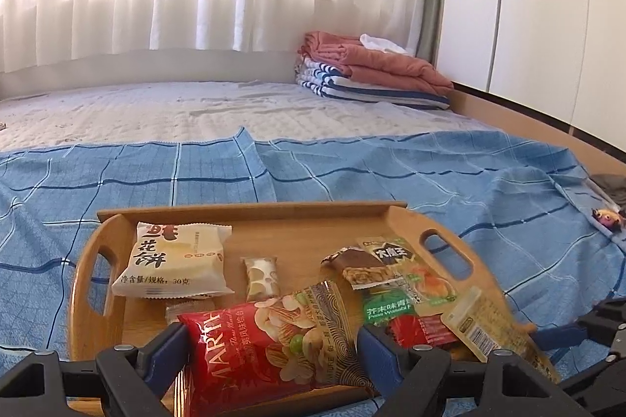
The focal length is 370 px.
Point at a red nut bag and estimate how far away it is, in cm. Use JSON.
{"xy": [278, 347], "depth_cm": 13.3}
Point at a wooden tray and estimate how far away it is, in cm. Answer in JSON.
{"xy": [300, 234], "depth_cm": 39.2}
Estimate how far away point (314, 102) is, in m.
1.164
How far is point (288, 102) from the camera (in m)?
1.131
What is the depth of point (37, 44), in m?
1.109
